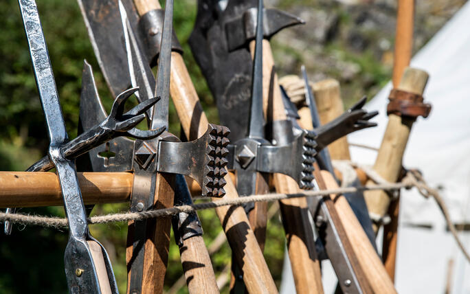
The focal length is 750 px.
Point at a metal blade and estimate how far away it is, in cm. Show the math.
Pixel: (317, 124)
Edge pixels: (303, 65), (334, 178)
Size in the image = √((334 - 303)² + (178 - 65)²) = 117 px
Real size ≈ 23.0 cm
Distance = focal length × real size / size in the image = 750 × 23.0 / 117 = 147.4 cm
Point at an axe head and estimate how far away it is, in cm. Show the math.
Pixel: (93, 117)
Edge pixels: (84, 63), (117, 170)
Size in the image = √((117 - 84)² + (170 - 63)²) = 112 px
Real size ≈ 17.0 cm
Distance = focal length × real size / size in the image = 750 × 17.0 / 112 = 113.8 cm
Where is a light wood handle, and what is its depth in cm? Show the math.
Pixel: (352, 223)
Edge pixels: (317, 85), (379, 291)
Size in the image = √((379 - 317)² + (291 - 85)²) = 215 px
Real size ≈ 38.2 cm
Distance = focal length × real size / size in the image = 750 × 38.2 / 215 = 133.3 cm
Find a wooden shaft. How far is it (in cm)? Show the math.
Pixel: (394, 143)
Edge pixels: (374, 212), (416, 69)
Size in the image = √((416 - 374)² + (212 - 69)²) = 149 px
Real size ≈ 31.3 cm
Distance = focal length × real size / size in the image = 750 × 31.3 / 149 = 157.6 cm
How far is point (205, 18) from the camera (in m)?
1.482
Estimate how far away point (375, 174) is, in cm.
156.5
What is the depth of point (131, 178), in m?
1.061
